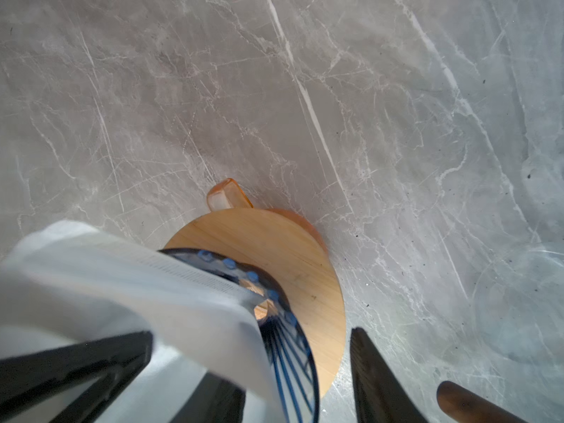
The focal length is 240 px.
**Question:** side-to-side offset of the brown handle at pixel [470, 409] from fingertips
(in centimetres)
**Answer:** right 11.7

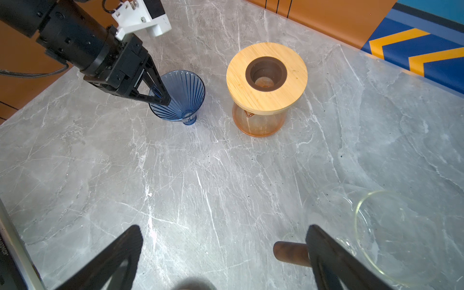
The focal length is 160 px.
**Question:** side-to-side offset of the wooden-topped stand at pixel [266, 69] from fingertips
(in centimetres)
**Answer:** right 6.7

